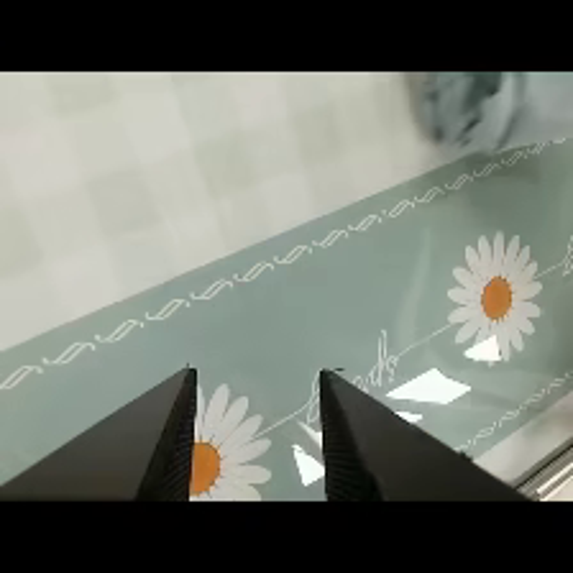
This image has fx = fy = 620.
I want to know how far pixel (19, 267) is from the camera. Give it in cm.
The camera is 36.7 centimetres from pixel (19, 267).

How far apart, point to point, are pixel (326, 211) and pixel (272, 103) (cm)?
It comes to 8.8 centimetres.

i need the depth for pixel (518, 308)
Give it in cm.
Somewhere near 57.9 centimetres.

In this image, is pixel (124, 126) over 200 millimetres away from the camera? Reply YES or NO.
YES.

